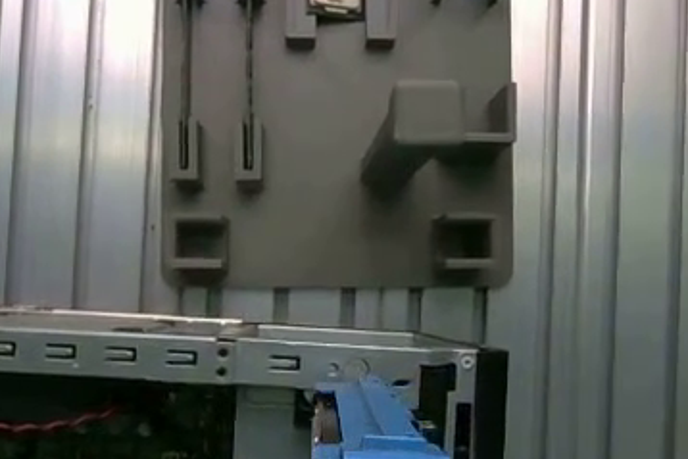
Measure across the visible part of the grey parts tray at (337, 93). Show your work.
Physical size ≈ 20.0 cm
Opposite edges: (162, 102), (514, 102)
Size in the image = 514 − 162 = 352 px
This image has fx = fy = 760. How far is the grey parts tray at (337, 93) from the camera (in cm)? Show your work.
Depth = focal length × physical size / size in the image = 760 × 20.0 / 352 = 43.2 cm
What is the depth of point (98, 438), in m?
0.43
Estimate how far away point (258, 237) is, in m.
0.44
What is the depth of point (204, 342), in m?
0.28
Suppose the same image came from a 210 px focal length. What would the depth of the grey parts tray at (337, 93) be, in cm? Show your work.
Depth = focal length × physical size / size in the image = 210 × 20.0 / 352 = 11.9 cm
